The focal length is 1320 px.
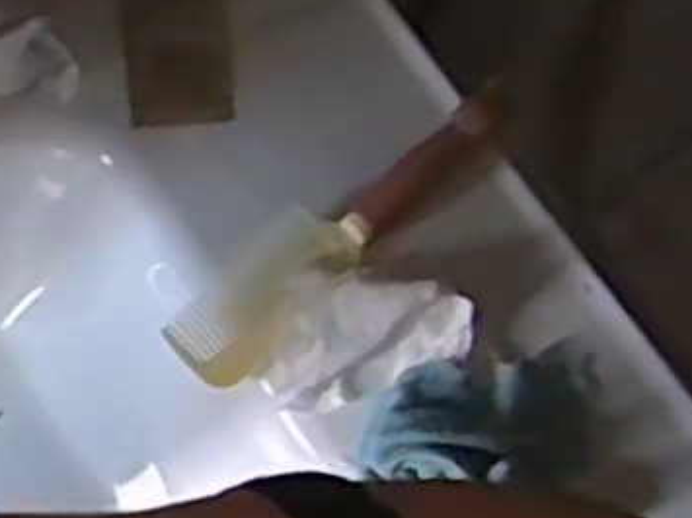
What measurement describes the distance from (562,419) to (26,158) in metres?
0.300

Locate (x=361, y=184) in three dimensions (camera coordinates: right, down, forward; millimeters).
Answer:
(7, -40, 711)

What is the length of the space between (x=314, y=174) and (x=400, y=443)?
173mm

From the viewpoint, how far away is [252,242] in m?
0.674

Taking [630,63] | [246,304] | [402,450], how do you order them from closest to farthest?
[402,450]
[246,304]
[630,63]

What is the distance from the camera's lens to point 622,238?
1128mm

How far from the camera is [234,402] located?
70.4 centimetres

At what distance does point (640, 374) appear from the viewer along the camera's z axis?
2.222 feet

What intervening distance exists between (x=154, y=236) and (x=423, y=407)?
0.546 ft

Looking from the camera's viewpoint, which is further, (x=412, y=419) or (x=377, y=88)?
(x=377, y=88)

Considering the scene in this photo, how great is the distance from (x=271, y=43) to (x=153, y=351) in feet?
0.585

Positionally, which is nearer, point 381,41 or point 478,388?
point 478,388

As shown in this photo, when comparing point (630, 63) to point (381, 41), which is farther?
point (630, 63)

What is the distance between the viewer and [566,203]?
1.141 meters

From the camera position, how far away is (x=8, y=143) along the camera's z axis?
675mm

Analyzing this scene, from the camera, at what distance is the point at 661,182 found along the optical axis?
1.063 metres

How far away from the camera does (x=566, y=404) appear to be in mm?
653

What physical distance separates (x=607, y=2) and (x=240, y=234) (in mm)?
410

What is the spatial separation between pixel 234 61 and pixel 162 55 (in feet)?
0.130

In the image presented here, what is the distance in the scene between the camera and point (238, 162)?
692mm

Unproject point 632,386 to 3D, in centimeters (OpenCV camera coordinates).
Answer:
(14.0, 6.3, 67.7)

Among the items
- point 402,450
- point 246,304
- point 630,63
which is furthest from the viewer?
point 630,63

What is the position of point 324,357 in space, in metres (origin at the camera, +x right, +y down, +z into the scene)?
(-0.011, 0.047, 0.637)
